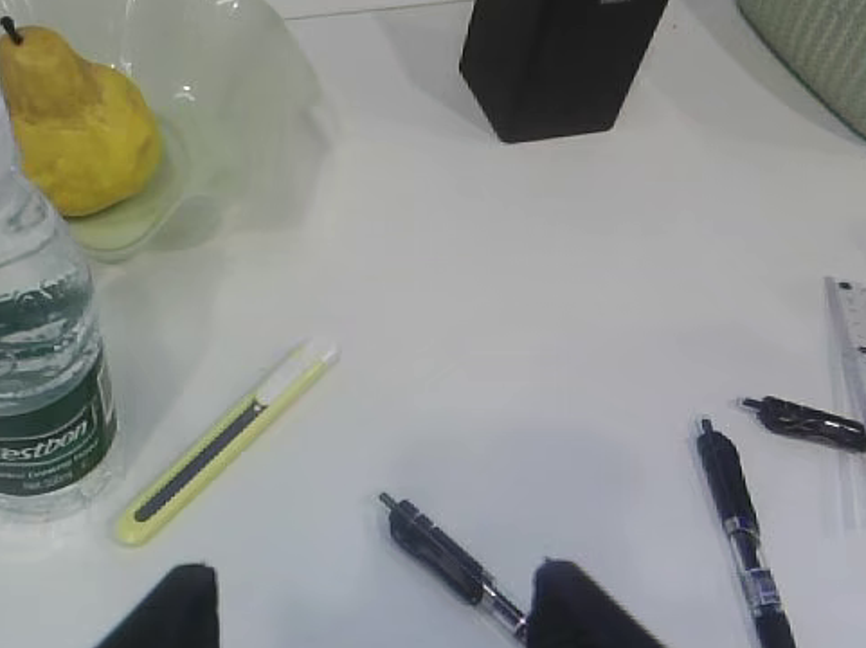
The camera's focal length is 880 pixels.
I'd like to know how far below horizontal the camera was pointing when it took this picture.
49°
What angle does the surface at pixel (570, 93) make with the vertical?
1°
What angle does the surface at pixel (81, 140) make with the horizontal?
55°
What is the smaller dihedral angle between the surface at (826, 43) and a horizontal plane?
81°
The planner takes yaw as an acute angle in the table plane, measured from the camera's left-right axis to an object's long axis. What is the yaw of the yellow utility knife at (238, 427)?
57°
